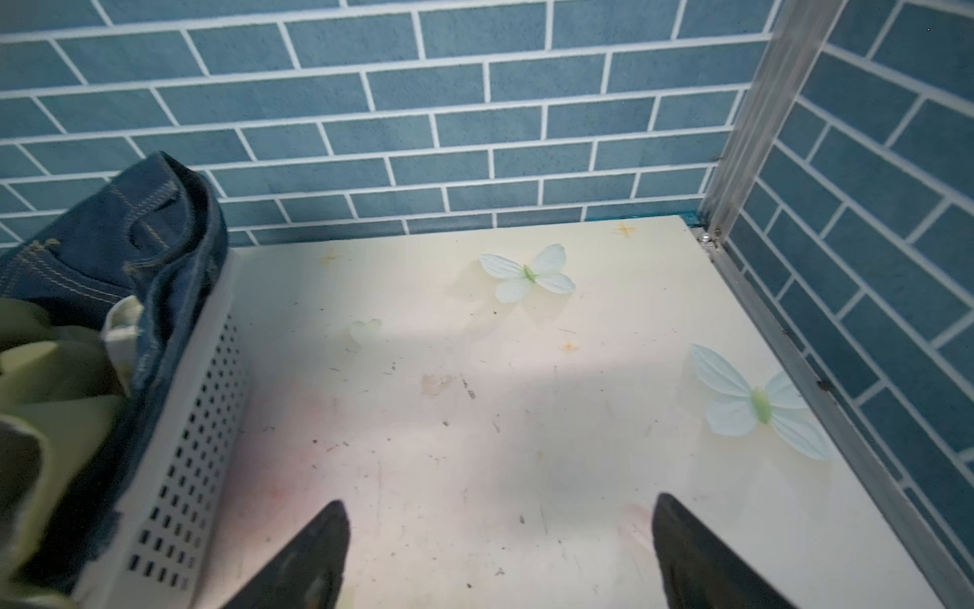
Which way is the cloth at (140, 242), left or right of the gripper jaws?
Left
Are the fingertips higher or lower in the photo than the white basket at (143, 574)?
Higher
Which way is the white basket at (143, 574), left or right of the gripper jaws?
Left
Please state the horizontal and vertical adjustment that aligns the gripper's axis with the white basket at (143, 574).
Left by 177 mm; down by 99 mm
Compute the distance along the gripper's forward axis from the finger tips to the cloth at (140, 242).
197 mm
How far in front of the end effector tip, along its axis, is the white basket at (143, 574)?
41 mm
